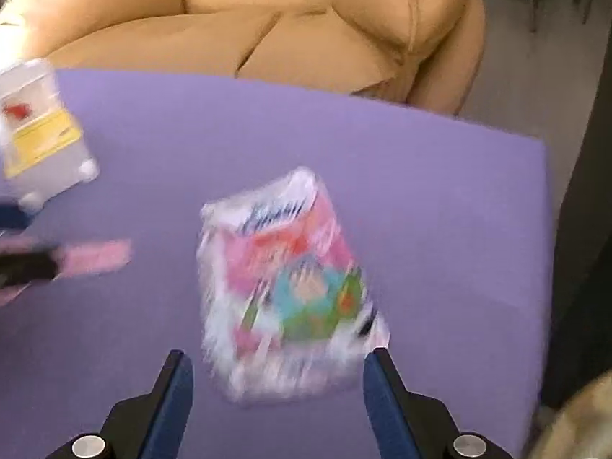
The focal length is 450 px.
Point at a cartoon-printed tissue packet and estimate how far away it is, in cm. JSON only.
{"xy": [290, 317], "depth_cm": 16.9}
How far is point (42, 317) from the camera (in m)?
0.20
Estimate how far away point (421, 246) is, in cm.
20.5
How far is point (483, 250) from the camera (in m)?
0.20
